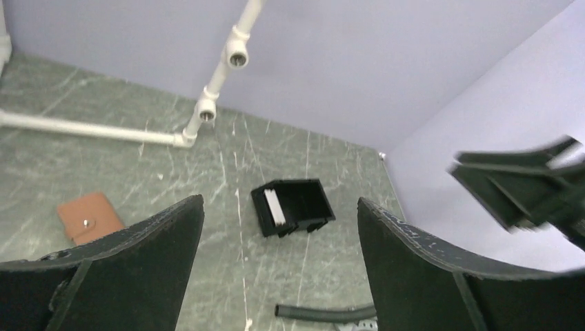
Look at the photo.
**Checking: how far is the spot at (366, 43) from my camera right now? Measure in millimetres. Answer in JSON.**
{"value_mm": 783}

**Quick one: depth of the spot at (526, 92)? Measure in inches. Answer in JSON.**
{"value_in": 31.9}

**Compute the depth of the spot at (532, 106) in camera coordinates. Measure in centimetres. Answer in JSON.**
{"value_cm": 79.2}

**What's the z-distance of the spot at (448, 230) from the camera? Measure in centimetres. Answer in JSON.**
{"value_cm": 93.6}

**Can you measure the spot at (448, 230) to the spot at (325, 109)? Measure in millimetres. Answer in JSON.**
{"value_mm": 548}

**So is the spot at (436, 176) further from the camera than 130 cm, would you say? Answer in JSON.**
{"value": false}

